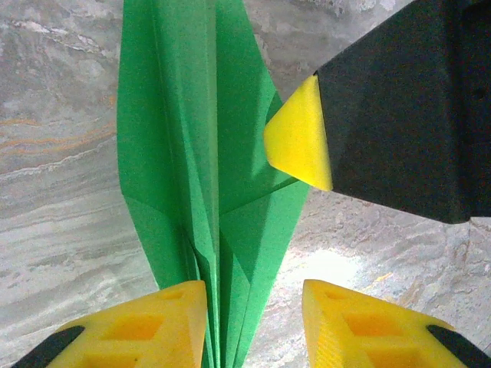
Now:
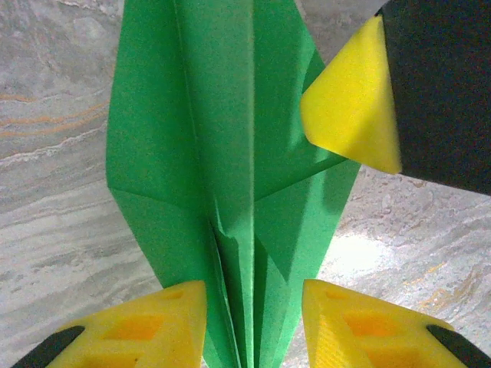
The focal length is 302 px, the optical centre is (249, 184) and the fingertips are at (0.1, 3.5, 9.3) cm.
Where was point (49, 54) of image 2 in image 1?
[57, 87]
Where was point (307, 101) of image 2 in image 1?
[267, 134]
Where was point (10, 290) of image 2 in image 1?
[8, 285]
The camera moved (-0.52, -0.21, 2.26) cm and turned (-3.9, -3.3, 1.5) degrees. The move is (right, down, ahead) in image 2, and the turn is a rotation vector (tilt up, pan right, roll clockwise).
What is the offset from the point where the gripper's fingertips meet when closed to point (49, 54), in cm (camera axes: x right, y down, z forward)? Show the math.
In image 1: (57, 87)
Lens distortion: small
Without the rotation = (57, 87) rotated by (3.9, 3.3, -1.5) degrees = (74, 72)
Disparity in x = 74 − 49 = 25 px
Pixels from centre = 74 − 249 = -175 px
Depth = (focal length × move right − pixels from centre × move ahead) / disparity = (302 × (-0.52) − (-175) × 2.26) / 25 = (-157.04 − (-395.5)) / 25 = 238.46 / 25 = 9.5 cm
Right of the camera = (x − centre x) × depth / focal length = (49 − 249) × 9.5 / 302 = -6.3 cm
Down from the camera = (y − centre y) × depth / focal length = (54 − 184) × 9.5 / 302 = -4.1 cm
Offset = (right, down, depth) − fingertips = (-6.3, -4.1, 9.5) − (0.1, 3.5, 9.3) = (-6.4, -7.6, 0.2) cm
If I closed now, would that point be between the fingertips? no
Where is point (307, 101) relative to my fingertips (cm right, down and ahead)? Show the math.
In image 1: (267, 134)
Lens distortion: small
Without the rotation = (267, 134) rotated by (3.9, 3.3, -1.5) degrees = (283, 112)
Disparity in x = 283 − 307 = -24 px
Pixels from centre = 283 − 249 = 34 px
Depth = (focal length × move right − pixels from centre × move ahead) / disparity = (302 × (-0.52) − 34 × 2.26) / (-24) = (-157.04 − 76.84) / (-24) = -233.88 / (-24) = 9.7 cm
Right of the camera = (x − centre x) × depth / focal length = (307 − 249) × 9.7 / 302 = 1.9 cm
Down from the camera = (y − centre y) × depth / focal length = (101 − 184) × 9.7 / 302 = -2.7 cm
Offset = (right, down, depth) − fingertips = (1.9, -2.7, 9.7) − (0.1, 3.5, 9.3) = (1.8, -6.2, 0.4) cm
If I closed now, would that point be between the fingertips? no
